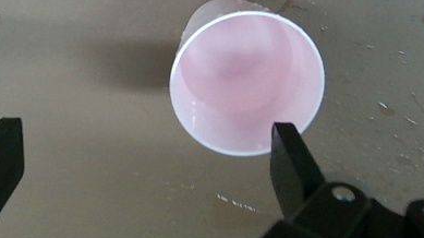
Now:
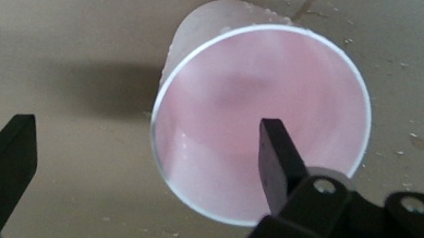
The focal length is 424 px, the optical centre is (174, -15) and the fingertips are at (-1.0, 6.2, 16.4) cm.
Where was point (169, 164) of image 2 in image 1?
[182, 114]
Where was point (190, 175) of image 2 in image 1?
[199, 122]
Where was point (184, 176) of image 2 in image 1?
[195, 122]
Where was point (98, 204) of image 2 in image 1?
[127, 157]
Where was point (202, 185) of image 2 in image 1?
[207, 128]
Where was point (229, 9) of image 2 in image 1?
[226, 4]
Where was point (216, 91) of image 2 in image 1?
[220, 68]
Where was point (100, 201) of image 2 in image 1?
[128, 153]
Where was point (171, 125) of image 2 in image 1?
[183, 88]
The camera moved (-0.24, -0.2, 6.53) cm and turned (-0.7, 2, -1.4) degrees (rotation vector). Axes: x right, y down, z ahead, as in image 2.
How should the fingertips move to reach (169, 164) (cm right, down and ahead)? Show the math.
Match in image 1: (182, 114)
Lens distortion: small
Without the rotation = (182, 114) rotated by (0.7, -2, 1.4) degrees = (164, 108)
Shift in y = 108 - 164 = -56 px
Pixels from centre = 108 - (-15) = 123 px
Depth = (focal length · move down - pixels from centre · move ahead) / shift = (424 · (-0.2) - 123 · 6.53) / (-56) = (-84.8 - 803.19) / (-56) = -887.99 / (-56) = 15.9 cm
Right of the camera = (x - centre x) · depth / focal length = (169 - 174) · 15.9 / 424 = -0.2 cm
Down from the camera = (y - centre y) · depth / focal length = (164 - (-15)) · 15.9 / 424 = 6.7 cm
From the fingertips = (right, down, depth) - fingertips = (-0.2, 6.7, 15.9) - (-1.0, 6.2, 16.4) = (0.8, 0.5, -0.5) cm
If I closed now, would that point be between the fingertips? yes
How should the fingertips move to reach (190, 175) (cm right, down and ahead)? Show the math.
Match in image 1: (199, 122)
Lens distortion: small
Without the rotation = (199, 122) rotated by (0.7, -2, 1.4) degrees = (181, 117)
Shift in y = 117 - 175 = -58 px
Pixels from centre = 117 - (-15) = 132 px
Depth = (focal length · move down - pixels from centre · move ahead) / shift = (424 · (-0.2) - 132 · 6.53) / (-58) = (-84.8 - 861.96) / (-58) = -946.76 / (-58) = 16.3 cm
Right of the camera = (x - centre x) · depth / focal length = (190 - 174) · 16.3 / 424 = 0.6 cm
Down from the camera = (y - centre y) · depth / focal length = (175 - (-15)) · 16.3 / 424 = 7.3 cm
From the fingertips = (right, down, depth) - fingertips = (0.6, 7.3, 16.3) - (-1.0, 6.2, 16.4) = (1.6, 1.1, -0.1) cm
If I closed now, would that point be between the fingertips? maybe
